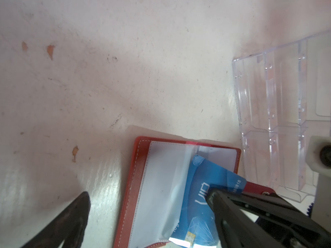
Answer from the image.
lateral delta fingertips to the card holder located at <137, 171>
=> 11 millimetres to the left.
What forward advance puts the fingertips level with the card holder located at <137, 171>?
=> 25 millimetres.
